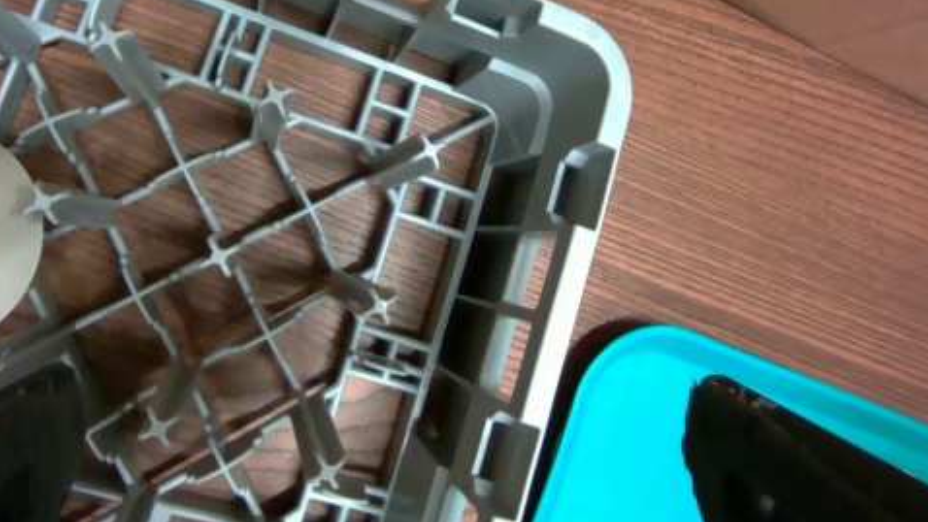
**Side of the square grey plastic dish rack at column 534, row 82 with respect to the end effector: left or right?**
Right

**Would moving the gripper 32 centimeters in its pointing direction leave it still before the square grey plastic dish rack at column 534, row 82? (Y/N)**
N

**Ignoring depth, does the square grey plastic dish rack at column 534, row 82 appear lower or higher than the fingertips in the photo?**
Higher

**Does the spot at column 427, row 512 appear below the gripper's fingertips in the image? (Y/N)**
Y

